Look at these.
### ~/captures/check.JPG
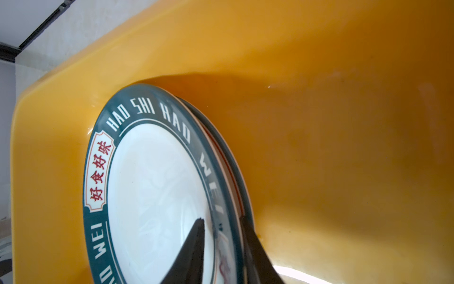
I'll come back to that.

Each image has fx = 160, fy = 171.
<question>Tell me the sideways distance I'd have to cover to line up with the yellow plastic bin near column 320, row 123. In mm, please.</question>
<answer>It's 61 millimetres right.</answer>
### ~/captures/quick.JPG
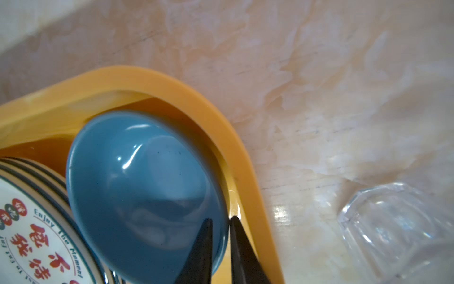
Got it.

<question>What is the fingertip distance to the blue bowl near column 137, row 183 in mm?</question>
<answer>Roughly 85 millimetres.</answer>
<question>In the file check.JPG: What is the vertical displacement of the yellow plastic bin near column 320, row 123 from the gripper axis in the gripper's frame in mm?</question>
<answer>Jog 50 millimetres up.</answer>
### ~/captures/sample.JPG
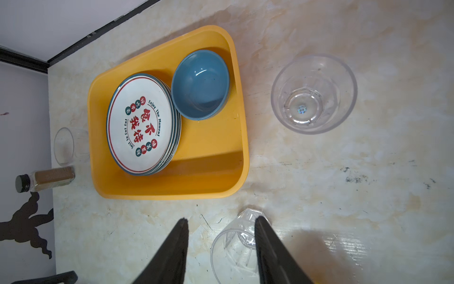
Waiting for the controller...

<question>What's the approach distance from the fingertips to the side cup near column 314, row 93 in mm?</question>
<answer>190 millimetres ahead.</answer>
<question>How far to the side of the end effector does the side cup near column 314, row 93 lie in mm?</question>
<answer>Should be 152 millimetres right.</answer>
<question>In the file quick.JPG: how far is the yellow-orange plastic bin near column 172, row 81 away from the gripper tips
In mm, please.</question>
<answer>approx 80 millimetres</answer>
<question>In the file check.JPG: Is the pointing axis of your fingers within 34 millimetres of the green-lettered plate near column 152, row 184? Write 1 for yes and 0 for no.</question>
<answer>0</answer>
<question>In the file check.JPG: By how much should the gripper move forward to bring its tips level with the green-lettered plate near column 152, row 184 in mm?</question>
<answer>Roughly 46 millimetres.</answer>
